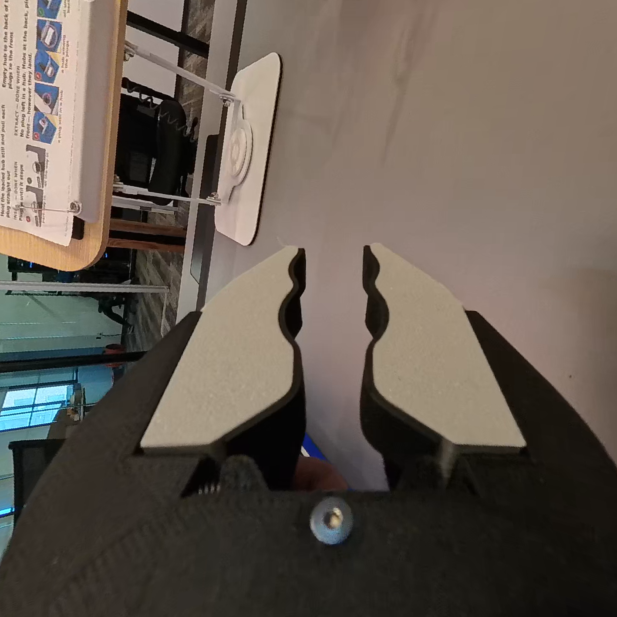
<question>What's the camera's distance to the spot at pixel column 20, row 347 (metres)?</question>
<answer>Approximately 5.290 metres.</answer>
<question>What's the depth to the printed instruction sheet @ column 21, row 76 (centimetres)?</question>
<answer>The camera is 35.3 centimetres from the printed instruction sheet @ column 21, row 76.</answer>
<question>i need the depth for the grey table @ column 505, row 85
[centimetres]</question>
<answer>Its depth is about 16.2 centimetres.</answer>
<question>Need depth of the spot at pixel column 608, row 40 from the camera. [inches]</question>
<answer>The depth is 4.9 inches.</answer>
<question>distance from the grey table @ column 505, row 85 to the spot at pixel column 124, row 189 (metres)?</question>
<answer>roughly 0.382 metres</answer>
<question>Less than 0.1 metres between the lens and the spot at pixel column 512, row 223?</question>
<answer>no</answer>
